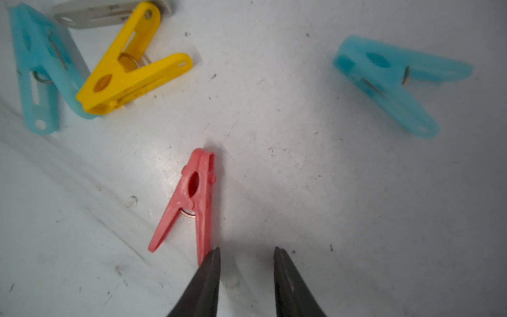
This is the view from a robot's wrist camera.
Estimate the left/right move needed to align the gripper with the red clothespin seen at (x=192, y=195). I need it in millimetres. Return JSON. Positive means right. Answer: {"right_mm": -29}
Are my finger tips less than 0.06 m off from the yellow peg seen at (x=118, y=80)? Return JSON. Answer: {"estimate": false}
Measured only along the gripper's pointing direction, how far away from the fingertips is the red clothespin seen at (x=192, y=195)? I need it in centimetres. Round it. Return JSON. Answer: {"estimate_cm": 1}
